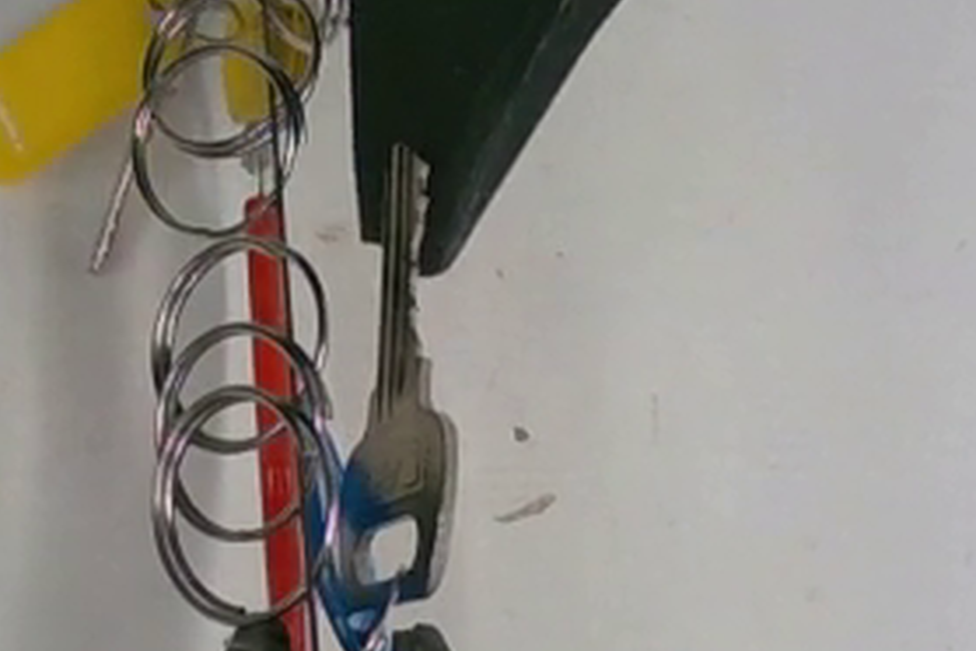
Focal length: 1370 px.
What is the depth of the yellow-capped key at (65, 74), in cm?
23.8
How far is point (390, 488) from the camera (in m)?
0.147
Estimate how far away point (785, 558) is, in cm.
32.8
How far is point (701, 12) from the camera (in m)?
0.321
